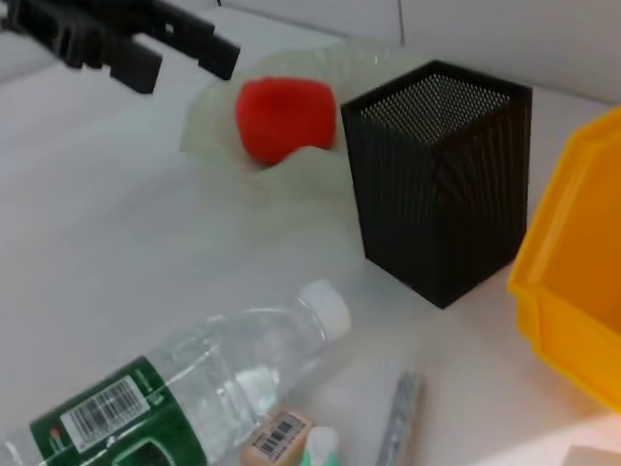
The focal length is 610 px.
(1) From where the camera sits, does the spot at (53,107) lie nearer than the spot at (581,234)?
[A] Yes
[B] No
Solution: [B] No
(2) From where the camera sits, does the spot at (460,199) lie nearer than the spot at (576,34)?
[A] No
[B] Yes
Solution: [B] Yes
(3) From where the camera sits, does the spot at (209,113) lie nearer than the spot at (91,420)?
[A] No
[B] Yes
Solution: [A] No
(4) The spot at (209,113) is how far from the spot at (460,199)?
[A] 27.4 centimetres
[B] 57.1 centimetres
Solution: [A] 27.4 centimetres
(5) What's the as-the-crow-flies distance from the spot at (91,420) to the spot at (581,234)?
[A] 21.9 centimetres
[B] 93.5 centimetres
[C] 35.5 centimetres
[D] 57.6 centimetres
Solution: [A] 21.9 centimetres
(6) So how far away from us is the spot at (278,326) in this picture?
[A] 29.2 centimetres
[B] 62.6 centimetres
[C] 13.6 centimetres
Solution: [A] 29.2 centimetres
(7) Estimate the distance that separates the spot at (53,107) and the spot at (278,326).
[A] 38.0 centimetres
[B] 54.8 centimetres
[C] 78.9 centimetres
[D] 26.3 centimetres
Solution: [B] 54.8 centimetres
